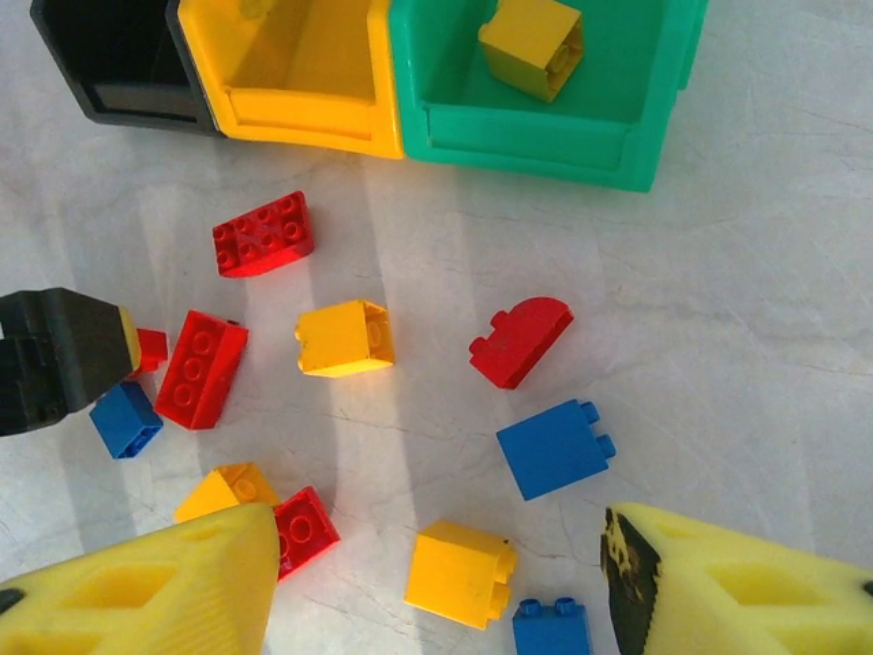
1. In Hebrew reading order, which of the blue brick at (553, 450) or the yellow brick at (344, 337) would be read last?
The yellow brick.
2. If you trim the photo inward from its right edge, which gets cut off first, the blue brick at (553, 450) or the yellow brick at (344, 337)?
The blue brick.
